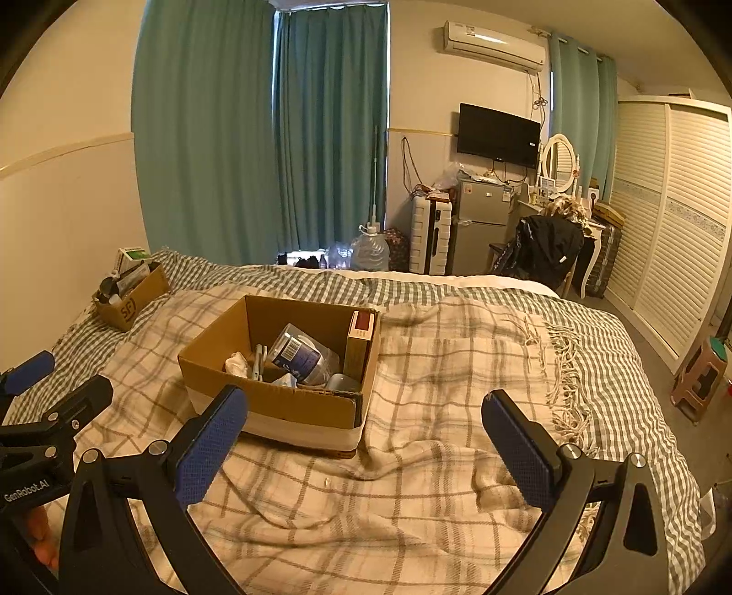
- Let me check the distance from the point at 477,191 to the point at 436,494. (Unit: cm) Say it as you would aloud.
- two hundred centimetres
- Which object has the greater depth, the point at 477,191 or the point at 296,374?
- the point at 477,191
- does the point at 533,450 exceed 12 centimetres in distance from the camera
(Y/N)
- N
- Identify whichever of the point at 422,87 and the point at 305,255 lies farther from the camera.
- the point at 305,255
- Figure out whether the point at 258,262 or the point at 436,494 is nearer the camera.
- the point at 436,494
